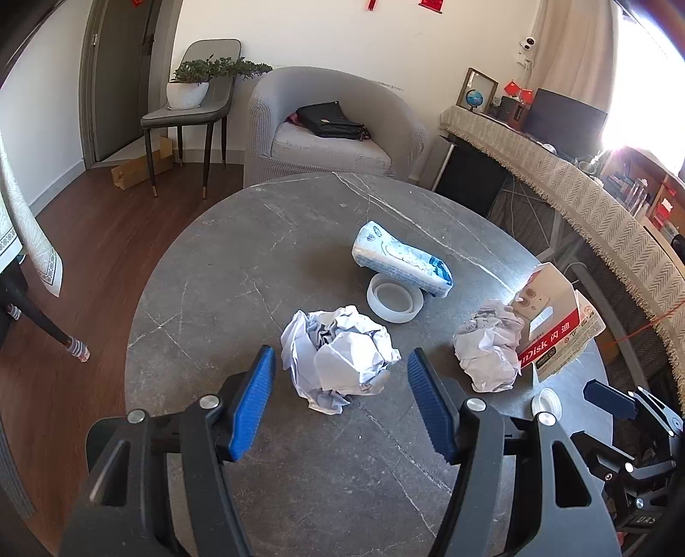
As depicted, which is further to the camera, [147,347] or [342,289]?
[342,289]

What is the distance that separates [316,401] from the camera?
0.113 m

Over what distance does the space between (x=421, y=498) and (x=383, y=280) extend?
144 mm

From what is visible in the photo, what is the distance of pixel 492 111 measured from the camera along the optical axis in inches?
47.29

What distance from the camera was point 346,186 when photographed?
0.306m

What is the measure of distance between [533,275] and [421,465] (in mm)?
143

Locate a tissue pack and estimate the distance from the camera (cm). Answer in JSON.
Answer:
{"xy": [400, 259], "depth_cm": 17.1}

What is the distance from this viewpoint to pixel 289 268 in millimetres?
187

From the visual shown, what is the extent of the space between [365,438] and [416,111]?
5.583 feet

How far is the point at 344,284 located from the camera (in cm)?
18.9

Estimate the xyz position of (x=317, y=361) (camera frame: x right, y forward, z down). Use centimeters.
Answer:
(-1.0, 11.0, 3.3)

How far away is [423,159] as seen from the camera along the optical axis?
59.46 inches

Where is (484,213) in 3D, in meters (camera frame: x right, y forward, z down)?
(0.960, 1.521, -0.472)

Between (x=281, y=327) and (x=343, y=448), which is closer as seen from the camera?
(x=343, y=448)

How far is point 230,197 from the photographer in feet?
0.772

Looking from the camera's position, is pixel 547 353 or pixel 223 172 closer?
pixel 547 353

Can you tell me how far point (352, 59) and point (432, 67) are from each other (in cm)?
47.4

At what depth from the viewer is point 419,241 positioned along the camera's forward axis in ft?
0.842

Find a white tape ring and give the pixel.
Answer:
[395, 303]
